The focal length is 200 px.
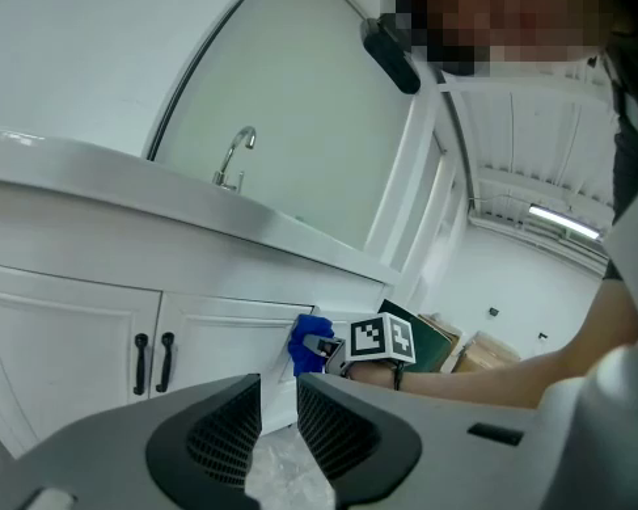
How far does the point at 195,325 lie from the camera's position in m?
0.247

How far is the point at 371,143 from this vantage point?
1432 mm

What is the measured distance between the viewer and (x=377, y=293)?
644mm

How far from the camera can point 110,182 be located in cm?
12.2

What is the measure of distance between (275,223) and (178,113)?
78.9cm

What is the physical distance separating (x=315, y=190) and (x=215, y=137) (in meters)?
0.631

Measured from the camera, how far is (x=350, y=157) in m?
1.319

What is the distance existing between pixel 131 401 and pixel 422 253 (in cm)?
262.1

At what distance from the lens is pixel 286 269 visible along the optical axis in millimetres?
341

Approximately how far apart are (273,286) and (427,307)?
302.4cm

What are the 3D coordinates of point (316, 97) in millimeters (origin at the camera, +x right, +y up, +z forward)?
(18, 915, 1016)

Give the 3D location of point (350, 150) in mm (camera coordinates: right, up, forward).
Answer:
(228, 713, 1303)

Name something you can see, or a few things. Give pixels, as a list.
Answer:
- cabinet doors (62, 342)

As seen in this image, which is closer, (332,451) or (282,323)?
(332,451)

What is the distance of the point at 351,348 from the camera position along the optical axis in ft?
0.871

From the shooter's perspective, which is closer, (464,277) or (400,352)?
(400,352)

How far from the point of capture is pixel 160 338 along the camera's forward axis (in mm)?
210

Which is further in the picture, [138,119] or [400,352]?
[138,119]
